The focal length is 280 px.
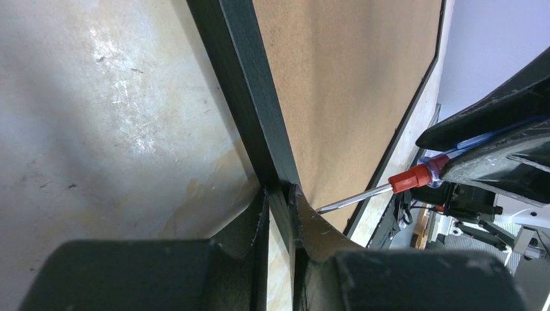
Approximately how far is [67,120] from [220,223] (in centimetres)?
5.2

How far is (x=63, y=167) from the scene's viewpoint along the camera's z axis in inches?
2.95

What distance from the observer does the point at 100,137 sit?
0.081m

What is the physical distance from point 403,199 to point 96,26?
521 millimetres

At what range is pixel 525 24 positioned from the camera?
1.894 feet

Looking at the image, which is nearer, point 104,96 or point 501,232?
point 104,96

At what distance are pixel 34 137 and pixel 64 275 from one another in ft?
0.178

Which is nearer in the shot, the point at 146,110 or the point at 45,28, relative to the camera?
the point at 45,28

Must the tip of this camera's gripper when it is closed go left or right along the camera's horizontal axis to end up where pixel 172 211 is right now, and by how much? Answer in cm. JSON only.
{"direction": "left", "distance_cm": 4.1}

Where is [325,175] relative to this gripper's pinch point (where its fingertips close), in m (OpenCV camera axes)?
(0.034, -0.004, 0.059)

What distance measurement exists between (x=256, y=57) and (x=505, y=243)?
86.9 cm

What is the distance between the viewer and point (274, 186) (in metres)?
0.147

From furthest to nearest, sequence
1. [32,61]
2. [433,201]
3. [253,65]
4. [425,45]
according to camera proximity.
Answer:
[433,201], [425,45], [253,65], [32,61]

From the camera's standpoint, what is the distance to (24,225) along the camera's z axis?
71 mm

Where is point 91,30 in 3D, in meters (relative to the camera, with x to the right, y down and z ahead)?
(-0.050, -0.033, 0.073)

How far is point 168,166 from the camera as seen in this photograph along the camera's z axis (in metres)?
0.102

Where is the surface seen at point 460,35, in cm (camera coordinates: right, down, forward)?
(42.0, -28.0, 64.5)

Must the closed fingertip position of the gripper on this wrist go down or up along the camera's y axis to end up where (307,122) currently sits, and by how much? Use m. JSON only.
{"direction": "up", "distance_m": 0.039}

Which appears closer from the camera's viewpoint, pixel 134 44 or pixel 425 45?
pixel 134 44

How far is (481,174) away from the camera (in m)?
0.164

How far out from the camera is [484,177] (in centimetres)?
16.6

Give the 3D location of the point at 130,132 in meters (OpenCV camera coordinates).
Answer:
(-0.047, -0.007, 0.088)

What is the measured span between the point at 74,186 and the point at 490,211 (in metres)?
0.562

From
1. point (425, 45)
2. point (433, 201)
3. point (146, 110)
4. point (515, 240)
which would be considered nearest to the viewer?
point (146, 110)

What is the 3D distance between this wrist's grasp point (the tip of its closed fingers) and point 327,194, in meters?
0.079

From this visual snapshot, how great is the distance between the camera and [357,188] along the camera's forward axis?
27.7 cm
